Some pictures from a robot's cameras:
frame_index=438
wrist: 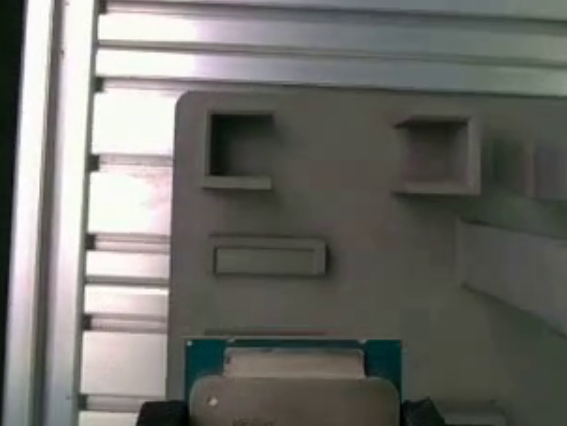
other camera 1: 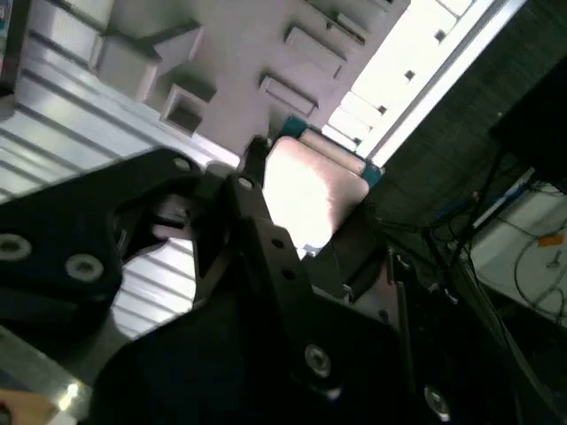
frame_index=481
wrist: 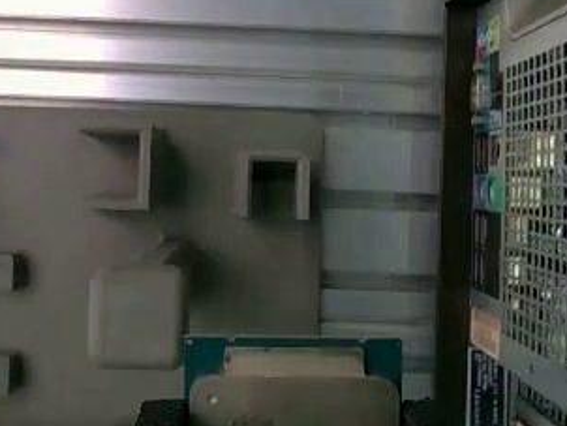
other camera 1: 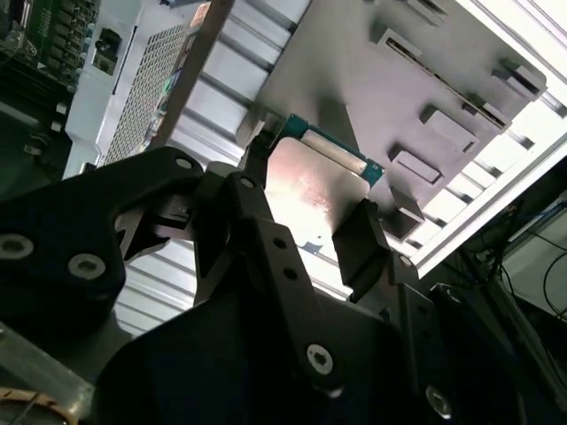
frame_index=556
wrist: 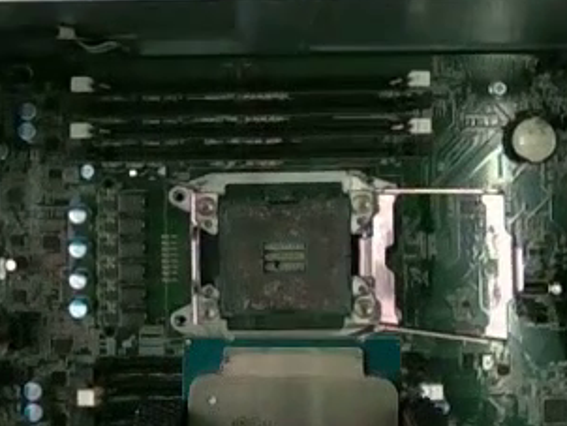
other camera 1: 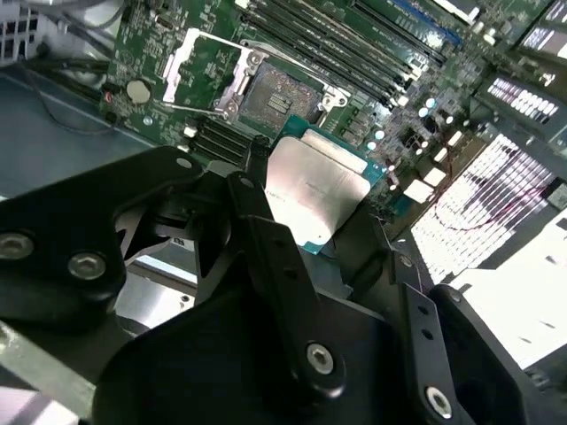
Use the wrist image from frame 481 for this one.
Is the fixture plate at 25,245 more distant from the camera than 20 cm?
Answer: Yes.
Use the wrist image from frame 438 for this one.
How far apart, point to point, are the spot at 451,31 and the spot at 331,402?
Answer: 27.2 cm.
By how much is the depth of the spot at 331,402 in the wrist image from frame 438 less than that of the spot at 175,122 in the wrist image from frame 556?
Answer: 18.0 cm.
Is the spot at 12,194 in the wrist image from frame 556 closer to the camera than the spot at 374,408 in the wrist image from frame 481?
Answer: No.
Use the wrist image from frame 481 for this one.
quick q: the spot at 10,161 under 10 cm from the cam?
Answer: No.
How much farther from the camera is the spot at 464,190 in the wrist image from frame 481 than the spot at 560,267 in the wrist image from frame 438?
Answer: 10.8 cm.
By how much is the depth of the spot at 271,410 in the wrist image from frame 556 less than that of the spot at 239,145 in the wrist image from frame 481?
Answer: 20.7 cm.
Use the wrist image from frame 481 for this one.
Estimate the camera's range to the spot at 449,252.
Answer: 35.7 cm.
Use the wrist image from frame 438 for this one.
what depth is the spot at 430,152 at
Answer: 37.4 cm.
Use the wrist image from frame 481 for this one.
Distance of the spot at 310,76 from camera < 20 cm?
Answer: No.
